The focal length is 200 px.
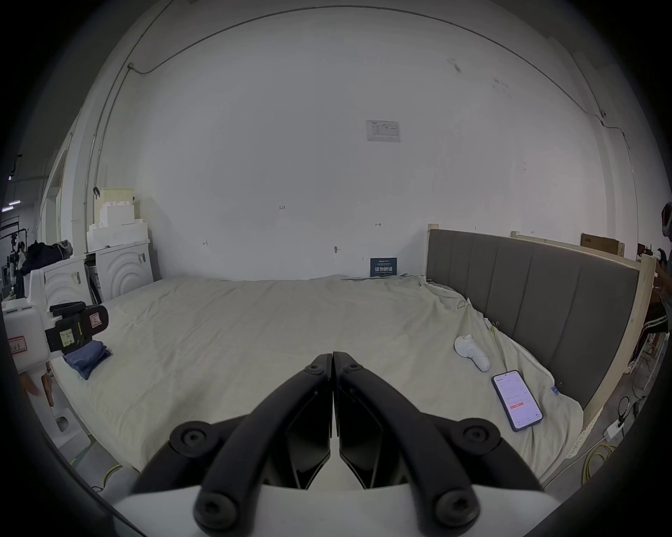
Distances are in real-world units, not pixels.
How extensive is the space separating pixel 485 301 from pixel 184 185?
1978 mm

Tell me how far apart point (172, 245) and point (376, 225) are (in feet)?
5.334

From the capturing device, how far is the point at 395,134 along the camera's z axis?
1073 mm

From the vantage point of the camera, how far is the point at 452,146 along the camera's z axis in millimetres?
1059

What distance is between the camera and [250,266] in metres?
1.294

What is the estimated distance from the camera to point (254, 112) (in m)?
1.053

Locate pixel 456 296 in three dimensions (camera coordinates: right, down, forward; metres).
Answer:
(0.488, 0.112, 0.710)

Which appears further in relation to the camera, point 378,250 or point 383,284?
point 378,250

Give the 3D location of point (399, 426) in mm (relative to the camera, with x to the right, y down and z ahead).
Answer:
(20, 49, 47)

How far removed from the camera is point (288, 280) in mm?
1199

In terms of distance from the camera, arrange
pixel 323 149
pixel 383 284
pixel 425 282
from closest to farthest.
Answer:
pixel 425 282, pixel 383 284, pixel 323 149

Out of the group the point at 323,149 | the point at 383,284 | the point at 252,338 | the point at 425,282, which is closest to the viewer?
the point at 252,338

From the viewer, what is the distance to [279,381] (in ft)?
1.304

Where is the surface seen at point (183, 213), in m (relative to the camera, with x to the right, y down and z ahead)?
(-1.207, -0.442, 1.229)

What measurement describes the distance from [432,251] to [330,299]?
0.650 meters

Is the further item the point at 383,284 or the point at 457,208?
the point at 457,208

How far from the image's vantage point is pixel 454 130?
102.4 cm

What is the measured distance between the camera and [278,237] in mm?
1250

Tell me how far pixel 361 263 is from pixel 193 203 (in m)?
1.335

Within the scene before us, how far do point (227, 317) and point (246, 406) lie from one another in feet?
1.441

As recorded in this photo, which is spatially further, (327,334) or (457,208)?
(457,208)

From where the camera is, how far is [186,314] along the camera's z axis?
0.679 metres

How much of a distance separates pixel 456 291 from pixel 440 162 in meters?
0.895
